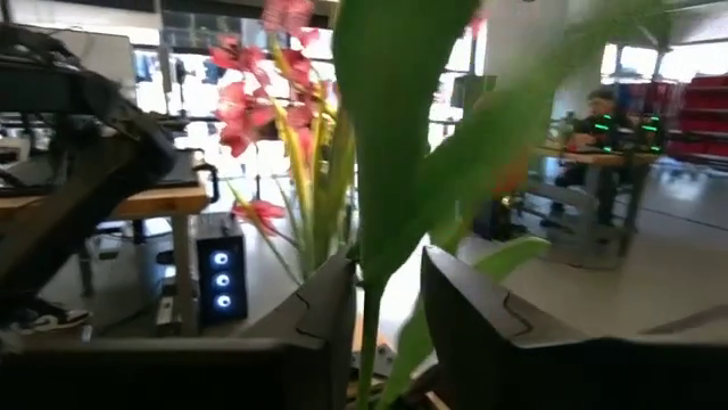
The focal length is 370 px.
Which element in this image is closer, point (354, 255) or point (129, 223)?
point (354, 255)

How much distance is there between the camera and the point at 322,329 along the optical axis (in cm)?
6.0

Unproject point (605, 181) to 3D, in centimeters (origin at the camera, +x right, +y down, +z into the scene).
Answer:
(189.0, -15.6, 283.3)

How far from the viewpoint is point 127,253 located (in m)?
2.41

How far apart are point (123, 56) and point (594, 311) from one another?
13.693 ft

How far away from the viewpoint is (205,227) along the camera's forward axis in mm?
1915

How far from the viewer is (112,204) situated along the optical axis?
36.9cm

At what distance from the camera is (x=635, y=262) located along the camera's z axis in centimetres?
293.0

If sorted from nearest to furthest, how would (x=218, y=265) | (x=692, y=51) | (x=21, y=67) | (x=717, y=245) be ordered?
(x=21, y=67)
(x=218, y=265)
(x=717, y=245)
(x=692, y=51)

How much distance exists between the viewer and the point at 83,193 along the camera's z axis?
34.5 centimetres

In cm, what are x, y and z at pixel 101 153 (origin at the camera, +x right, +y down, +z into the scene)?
(-26.6, -5.0, 37.6)

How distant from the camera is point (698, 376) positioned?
1.37 inches

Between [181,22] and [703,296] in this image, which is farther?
[181,22]

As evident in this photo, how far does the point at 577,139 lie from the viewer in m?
2.92

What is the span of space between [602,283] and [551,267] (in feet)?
1.16

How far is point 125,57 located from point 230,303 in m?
2.72

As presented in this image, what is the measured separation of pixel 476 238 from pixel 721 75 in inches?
121.30
